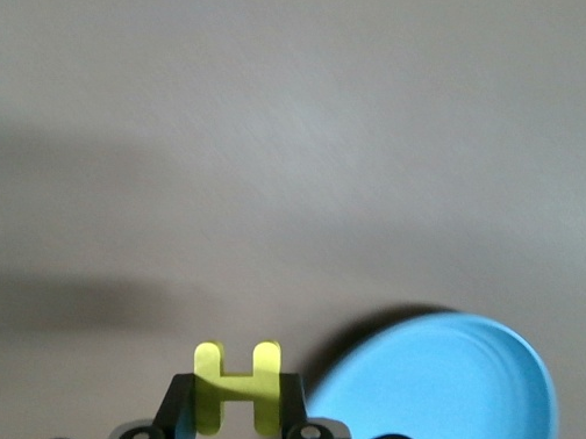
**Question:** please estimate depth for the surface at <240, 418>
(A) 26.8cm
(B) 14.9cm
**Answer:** (A) 26.8cm

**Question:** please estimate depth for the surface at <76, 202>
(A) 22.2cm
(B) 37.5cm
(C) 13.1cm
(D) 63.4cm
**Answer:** (A) 22.2cm

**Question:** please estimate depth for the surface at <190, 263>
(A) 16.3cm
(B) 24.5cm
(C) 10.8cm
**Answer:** (B) 24.5cm

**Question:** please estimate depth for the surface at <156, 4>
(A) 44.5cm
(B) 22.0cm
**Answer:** (B) 22.0cm

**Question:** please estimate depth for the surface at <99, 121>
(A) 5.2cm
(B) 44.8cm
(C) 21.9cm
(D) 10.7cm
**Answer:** (C) 21.9cm

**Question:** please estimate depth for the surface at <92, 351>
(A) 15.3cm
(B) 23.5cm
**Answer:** (B) 23.5cm

